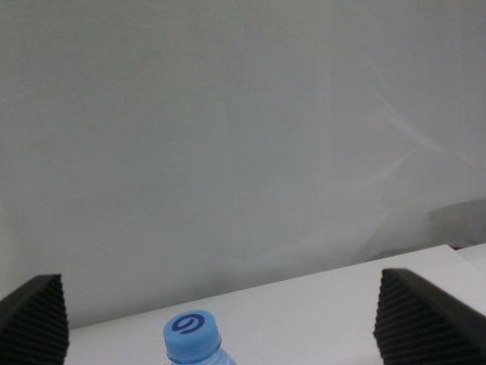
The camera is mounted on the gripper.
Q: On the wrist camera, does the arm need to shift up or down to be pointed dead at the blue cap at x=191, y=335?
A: down
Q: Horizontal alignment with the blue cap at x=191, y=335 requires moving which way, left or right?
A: left
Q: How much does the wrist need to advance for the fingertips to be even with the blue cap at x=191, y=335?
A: 11 centimetres
